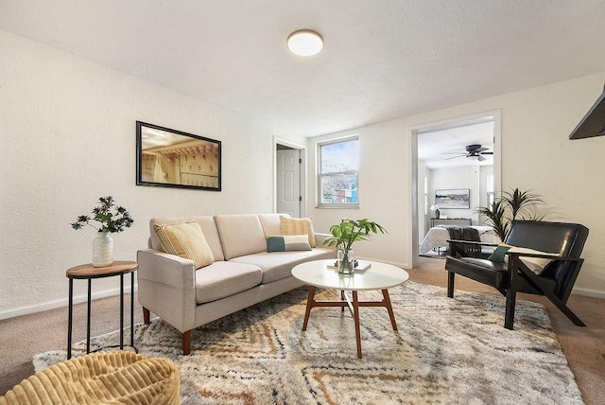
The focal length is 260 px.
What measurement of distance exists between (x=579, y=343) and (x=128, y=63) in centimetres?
448

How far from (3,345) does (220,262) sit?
148 centimetres

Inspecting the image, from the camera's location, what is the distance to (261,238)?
3021 mm

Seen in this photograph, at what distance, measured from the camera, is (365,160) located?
15.2 feet

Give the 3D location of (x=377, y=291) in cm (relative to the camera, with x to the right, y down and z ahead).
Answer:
(83, 99, 289)

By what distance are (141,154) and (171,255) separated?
1.69m

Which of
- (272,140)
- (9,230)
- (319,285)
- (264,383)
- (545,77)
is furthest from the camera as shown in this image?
(272,140)

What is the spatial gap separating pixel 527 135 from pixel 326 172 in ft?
10.2

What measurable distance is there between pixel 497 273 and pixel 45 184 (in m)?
3.99

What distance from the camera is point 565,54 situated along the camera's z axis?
8.02 ft

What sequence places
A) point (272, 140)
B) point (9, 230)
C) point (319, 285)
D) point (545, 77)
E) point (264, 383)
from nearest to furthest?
point (264, 383) < point (319, 285) < point (9, 230) < point (545, 77) < point (272, 140)

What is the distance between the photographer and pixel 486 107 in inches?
135

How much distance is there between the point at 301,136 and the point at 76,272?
4339 mm

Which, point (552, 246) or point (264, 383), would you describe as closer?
point (264, 383)

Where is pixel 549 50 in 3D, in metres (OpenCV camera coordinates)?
(2.26, -1.39, 2.39)

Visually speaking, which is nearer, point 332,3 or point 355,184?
point 332,3

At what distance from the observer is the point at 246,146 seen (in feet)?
13.7

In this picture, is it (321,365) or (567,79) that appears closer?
(321,365)

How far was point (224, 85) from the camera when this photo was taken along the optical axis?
3.13 m

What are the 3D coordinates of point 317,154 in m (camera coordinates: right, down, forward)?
(0.30, -0.98, 5.34)

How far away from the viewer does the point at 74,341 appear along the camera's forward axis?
1818 millimetres

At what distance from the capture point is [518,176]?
3.24 meters

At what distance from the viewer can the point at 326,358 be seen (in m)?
1.62
